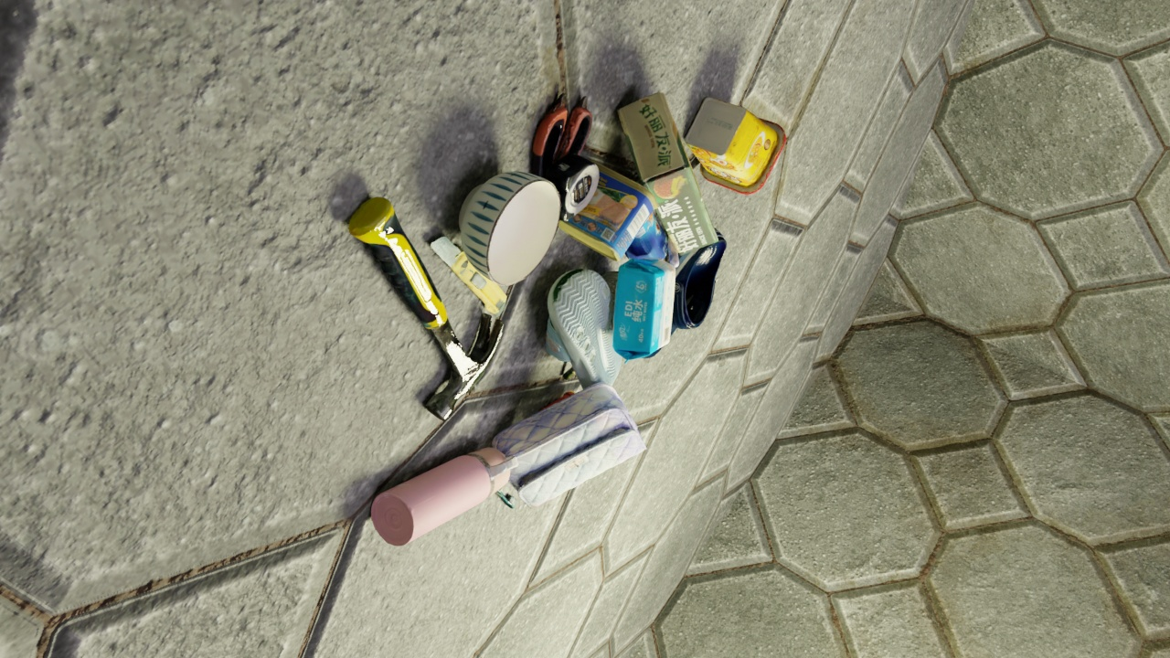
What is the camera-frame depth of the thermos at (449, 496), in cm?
102.4
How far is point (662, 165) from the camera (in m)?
1.062
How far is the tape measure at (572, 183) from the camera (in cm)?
94.1
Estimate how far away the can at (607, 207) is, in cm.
99.6
